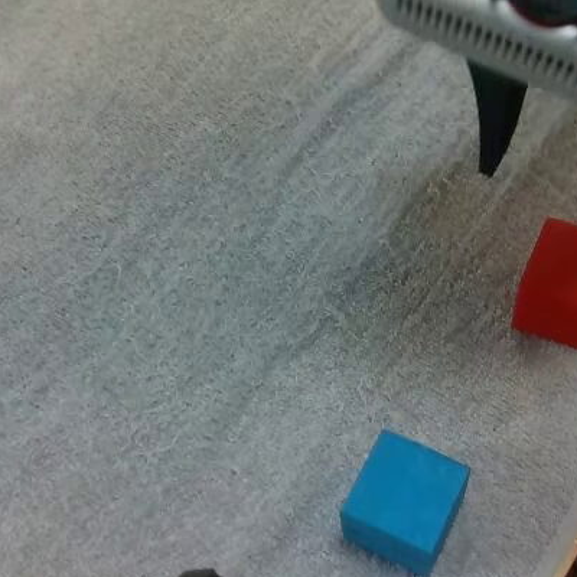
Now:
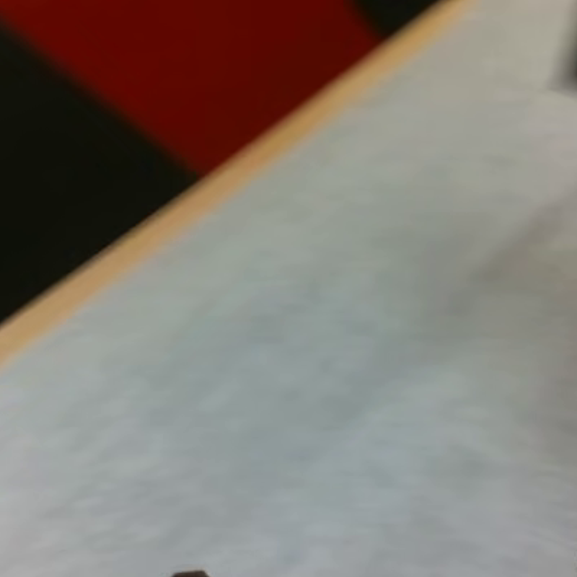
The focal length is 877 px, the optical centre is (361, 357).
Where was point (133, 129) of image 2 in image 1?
out of view
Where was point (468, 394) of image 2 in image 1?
[12, 91]
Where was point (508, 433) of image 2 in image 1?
[55, 123]
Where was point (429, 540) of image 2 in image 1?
out of view
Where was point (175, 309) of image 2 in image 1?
out of view
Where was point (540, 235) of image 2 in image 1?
out of view
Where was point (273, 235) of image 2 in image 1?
out of view
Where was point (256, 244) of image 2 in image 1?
out of view
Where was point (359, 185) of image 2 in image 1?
out of view
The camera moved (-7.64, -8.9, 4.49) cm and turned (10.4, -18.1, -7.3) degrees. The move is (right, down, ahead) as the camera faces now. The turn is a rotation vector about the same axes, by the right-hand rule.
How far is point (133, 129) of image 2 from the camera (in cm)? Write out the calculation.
Same point in image 1: out of view, so can't triangulate
Depth by eye ≈ 86.9 cm
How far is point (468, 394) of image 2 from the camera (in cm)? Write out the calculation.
Same point in image 1: (12, 91)
Lens distortion: small
Corrected for the turn = (12, 91) rotated by (-10.4, 18.1, 7.3) degrees = (336, 249)
Shift in y = 249 − 394 = -145 px
Pixels from centre = 249 − 357 = -108 px
Depth = (focal length × move down − pixels from centre × move ahead) ÷ shift = (877 × (-8.9) − (-108) × 4.49) ÷ (-145) = (-7805.3 − (-484.92)) ÷ (-145) = -7320.38 ÷ (-145) = 50.5 cm
